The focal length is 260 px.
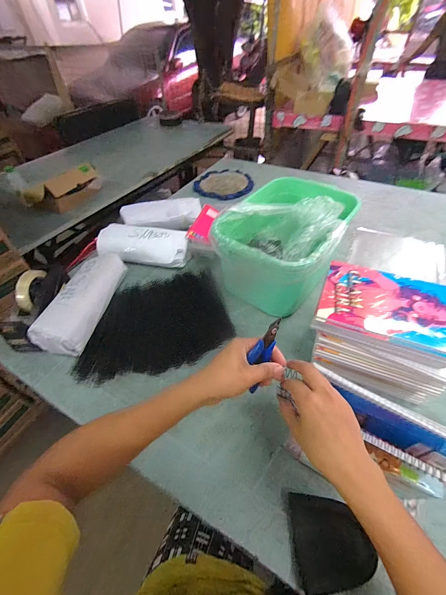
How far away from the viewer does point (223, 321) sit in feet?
2.022

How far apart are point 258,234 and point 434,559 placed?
0.642 meters

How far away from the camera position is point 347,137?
179.5 centimetres

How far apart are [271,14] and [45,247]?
7.018ft

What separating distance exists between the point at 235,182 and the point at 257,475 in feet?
3.418

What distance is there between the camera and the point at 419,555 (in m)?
0.221

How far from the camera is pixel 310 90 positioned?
6.280 feet

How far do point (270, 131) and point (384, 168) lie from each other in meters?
0.990

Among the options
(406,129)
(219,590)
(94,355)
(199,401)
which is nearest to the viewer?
(199,401)

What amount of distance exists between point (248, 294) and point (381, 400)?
1.237 feet

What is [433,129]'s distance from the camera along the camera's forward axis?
5.102 feet

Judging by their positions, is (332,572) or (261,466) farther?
(261,466)

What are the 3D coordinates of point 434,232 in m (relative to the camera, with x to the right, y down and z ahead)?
(0.695, -0.213, 0.842)

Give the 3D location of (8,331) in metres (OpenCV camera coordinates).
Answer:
(-0.482, 0.076, 0.576)

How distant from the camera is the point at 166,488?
420 mm

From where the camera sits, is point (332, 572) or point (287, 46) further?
point (287, 46)

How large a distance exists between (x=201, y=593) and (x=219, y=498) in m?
0.176

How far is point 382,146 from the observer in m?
2.112

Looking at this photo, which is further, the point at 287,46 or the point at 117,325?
the point at 287,46

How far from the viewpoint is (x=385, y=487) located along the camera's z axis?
24.4cm

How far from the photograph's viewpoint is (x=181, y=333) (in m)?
0.585

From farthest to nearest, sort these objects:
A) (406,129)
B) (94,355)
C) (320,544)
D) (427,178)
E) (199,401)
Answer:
(427,178), (406,129), (94,355), (320,544), (199,401)

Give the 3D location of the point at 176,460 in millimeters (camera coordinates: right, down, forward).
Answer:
(-80, 282, 444)
